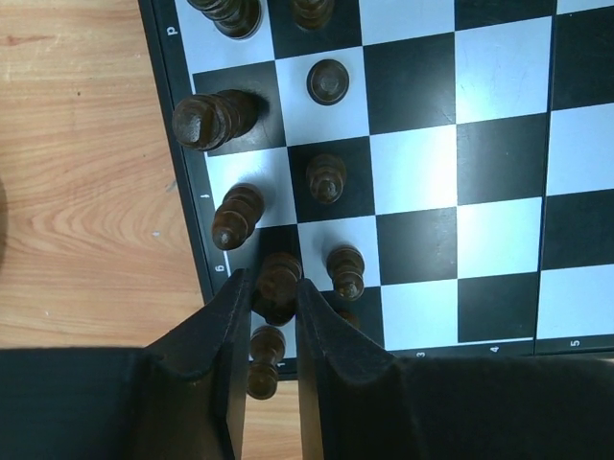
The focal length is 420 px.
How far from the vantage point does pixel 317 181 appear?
139mm

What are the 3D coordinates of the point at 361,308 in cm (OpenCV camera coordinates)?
(2.3, 3.4, 18.2)

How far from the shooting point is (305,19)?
0.455ft

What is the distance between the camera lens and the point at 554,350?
186 millimetres

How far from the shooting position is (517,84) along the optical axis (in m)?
0.152

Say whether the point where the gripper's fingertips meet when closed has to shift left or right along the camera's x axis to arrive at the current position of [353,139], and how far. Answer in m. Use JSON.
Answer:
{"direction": "right", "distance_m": 0.029}

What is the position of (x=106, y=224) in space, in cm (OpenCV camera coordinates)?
(-9.5, -0.3, 18.9)

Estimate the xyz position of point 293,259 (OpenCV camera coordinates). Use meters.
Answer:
(-0.006, 0.012, 0.173)

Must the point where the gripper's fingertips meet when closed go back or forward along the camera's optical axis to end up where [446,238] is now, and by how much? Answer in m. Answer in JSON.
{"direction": "forward", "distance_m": 0.022}

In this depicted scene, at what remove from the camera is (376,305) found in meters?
0.181

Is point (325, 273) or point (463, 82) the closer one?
point (463, 82)

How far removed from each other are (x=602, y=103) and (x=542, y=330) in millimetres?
93

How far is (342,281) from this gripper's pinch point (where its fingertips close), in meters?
0.025

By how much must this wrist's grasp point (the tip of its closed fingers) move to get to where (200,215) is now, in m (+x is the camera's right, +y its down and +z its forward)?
(-0.033, -0.026, 0.021)

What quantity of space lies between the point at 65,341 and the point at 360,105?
0.190 meters

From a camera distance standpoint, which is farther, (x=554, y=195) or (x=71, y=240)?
(x=71, y=240)

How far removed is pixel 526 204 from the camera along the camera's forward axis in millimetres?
166

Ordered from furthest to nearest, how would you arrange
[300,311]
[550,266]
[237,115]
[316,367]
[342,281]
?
[550,266]
[342,281]
[237,115]
[300,311]
[316,367]

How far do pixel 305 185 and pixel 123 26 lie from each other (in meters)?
0.098

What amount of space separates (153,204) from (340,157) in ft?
0.289

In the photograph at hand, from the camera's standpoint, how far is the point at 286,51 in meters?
0.149

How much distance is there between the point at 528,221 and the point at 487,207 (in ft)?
0.056

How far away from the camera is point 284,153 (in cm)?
16.1

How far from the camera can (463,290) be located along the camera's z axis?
178 mm

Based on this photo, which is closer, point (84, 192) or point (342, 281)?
point (342, 281)

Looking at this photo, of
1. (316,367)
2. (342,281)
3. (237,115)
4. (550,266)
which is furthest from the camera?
(550,266)

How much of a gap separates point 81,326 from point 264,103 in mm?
151
